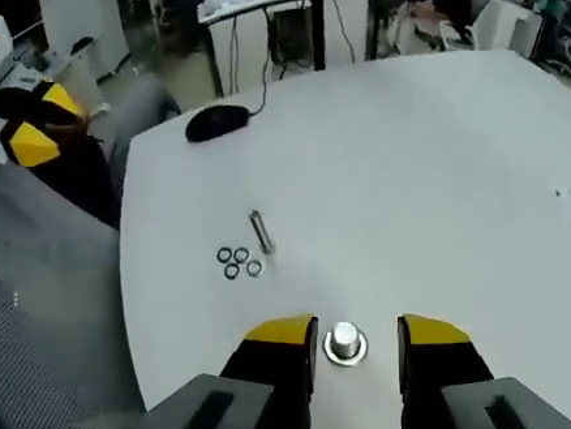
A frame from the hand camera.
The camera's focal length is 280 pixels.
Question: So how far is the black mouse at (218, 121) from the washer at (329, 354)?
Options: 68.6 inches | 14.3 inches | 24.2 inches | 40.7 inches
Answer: 14.3 inches

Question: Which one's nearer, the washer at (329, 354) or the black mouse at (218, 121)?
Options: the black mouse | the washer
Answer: the washer

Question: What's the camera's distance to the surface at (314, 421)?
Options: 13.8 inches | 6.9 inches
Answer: 6.9 inches

